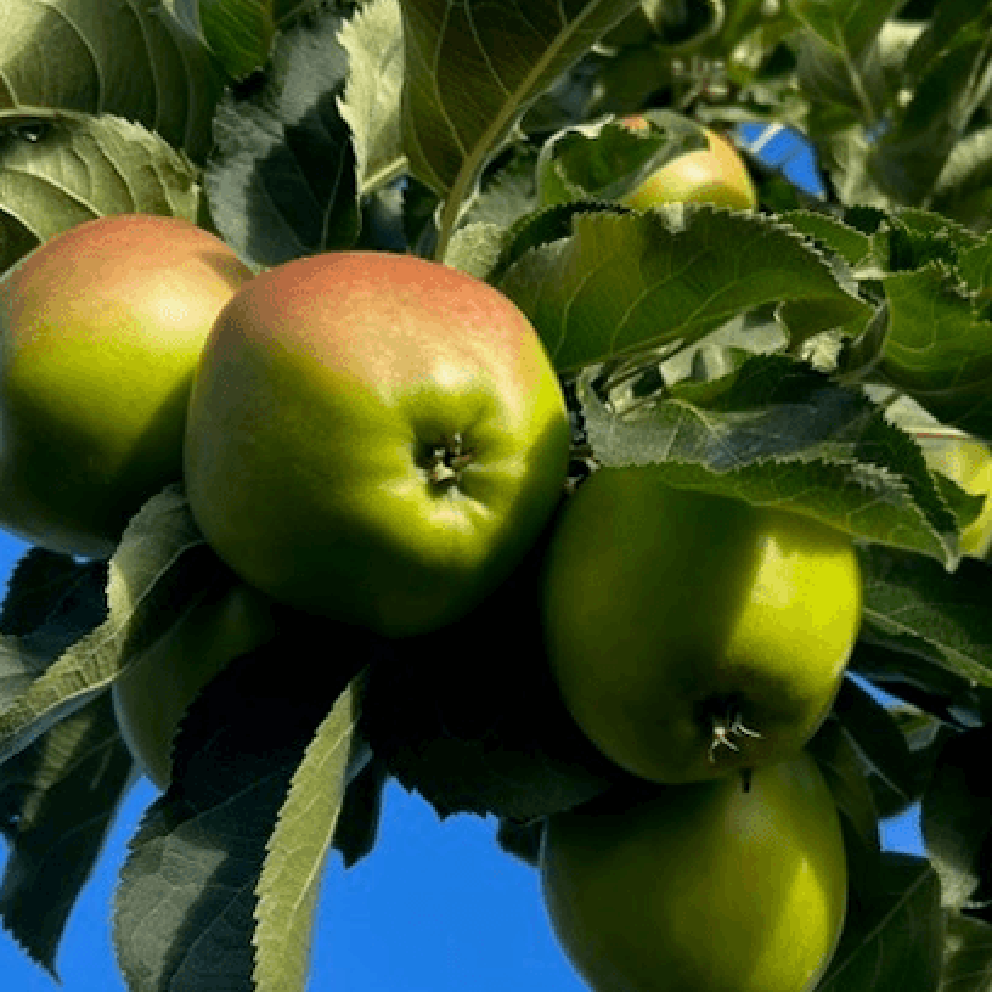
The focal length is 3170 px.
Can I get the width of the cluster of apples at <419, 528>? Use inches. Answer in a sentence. The real width of the cluster of apples at <419, 528> is roughly 7.5in.
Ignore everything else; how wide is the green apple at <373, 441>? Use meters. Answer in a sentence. Edge to edge, the green apple at <373, 441> spans 0.070m.
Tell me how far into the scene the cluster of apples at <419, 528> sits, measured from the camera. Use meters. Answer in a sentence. Seen from the camera, the cluster of apples at <419, 528> lies at a depth of 0.583m.
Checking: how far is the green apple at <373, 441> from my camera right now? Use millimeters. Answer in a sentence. In this image, the depth of the green apple at <373, 441> is roughly 582mm.
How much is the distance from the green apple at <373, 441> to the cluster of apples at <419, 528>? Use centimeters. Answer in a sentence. Going straight from the green apple at <373, 441> to the cluster of apples at <419, 528> covers 1.8cm.
